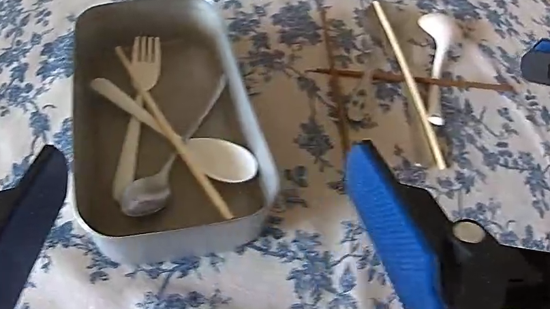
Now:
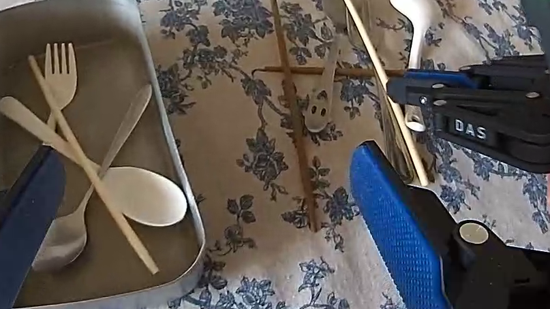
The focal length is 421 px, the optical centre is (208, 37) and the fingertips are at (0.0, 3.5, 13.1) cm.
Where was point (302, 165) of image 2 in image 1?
[344, 146]
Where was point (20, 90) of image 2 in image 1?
[109, 73]
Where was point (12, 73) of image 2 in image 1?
[99, 59]
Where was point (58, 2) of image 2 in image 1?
[146, 2]
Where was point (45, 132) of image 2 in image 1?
[134, 108]
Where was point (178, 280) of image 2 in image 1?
[244, 230]
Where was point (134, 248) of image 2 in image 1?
[212, 199]
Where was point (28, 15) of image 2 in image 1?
[120, 11]
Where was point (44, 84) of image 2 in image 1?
[131, 69]
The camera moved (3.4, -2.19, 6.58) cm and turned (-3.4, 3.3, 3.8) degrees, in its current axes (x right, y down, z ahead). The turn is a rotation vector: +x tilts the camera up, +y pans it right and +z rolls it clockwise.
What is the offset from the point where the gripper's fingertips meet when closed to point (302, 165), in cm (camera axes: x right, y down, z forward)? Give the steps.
Match in image 1: (344, 146)
Lens distortion: small
Corrected for the turn = (344, 146) rotated by (3.4, -3.3, -3.8) degrees = (322, 110)
Parallax in y = 110 - 165 = -55 px
Pixels from centre = 110 - 37 = 73 px
Depth = (focal length * move down - pixels from centre * move ahead) / parallax = (421 * (-2.19) - 73 * 6.58) / (-55) = (-921.99 - 480.34) / (-55) = -1402.33 / (-55) = 25.5 cm
Right of the camera ~ 6.0 cm
Down from the camera ~ 8.2 cm
Offset = (right, down, depth) - fingertips = (6.0, 8.2, 25.5) - (0.0, 3.5, 13.1) = (6.0, 4.7, 12.4) cm
Would closing now pinch that exact spot? no
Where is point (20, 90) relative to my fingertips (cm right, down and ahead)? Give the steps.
Match in image 1: (109, 73)
Lens distortion: too large to triangulate
Depth by eye ~ 29.3 cm
Right of the camera ~ -14.2 cm
Down from the camera ~ 4.0 cm
Offset = (right, down, depth) - fingertips = (-14.2, 4.0, 29.3) - (0.0, 3.5, 13.1) = (-14.2, 0.5, 16.2) cm
Would closing now pinch that exact spot? no
